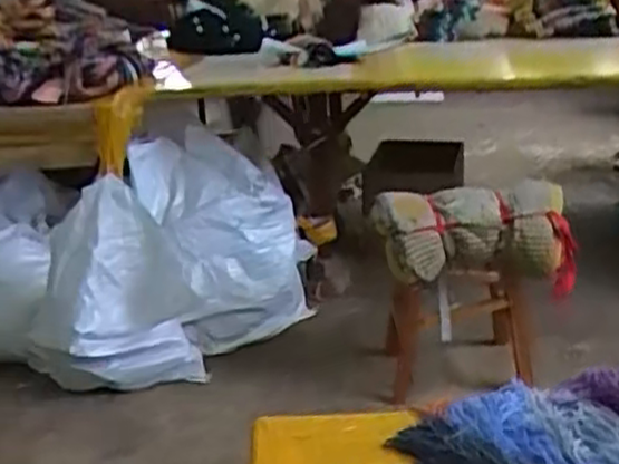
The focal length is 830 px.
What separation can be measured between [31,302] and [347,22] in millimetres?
1219

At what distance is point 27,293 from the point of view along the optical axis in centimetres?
197.9

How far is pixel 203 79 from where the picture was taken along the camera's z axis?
75.85 inches

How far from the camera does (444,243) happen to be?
1.744 m

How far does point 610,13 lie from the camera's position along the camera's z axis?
257.5 cm

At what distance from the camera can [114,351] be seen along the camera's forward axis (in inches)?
75.50

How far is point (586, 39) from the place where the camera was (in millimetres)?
2537

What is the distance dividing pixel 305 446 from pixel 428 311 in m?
1.186

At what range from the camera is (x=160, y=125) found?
6.345 ft

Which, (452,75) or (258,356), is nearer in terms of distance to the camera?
(258,356)

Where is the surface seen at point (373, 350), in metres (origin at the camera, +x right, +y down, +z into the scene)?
(0.152, 0.284, 1.983)

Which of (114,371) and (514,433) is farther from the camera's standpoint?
(114,371)

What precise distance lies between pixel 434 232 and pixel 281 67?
623 mm

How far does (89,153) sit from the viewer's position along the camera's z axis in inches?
80.08

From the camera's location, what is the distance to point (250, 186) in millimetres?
2136

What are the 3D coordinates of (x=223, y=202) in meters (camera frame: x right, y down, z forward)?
(-0.212, -0.073, 2.054)

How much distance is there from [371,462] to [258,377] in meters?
1.359

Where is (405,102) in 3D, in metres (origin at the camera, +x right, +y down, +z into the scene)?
(0.331, -0.448, 2.857)

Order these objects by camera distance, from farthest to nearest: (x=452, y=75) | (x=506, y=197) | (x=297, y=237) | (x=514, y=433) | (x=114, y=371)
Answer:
1. (x=452, y=75)
2. (x=297, y=237)
3. (x=114, y=371)
4. (x=506, y=197)
5. (x=514, y=433)

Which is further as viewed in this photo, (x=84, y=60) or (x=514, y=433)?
(x=84, y=60)

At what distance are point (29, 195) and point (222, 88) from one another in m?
0.570

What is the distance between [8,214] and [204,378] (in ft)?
2.184

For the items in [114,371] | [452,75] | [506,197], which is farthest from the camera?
[452,75]
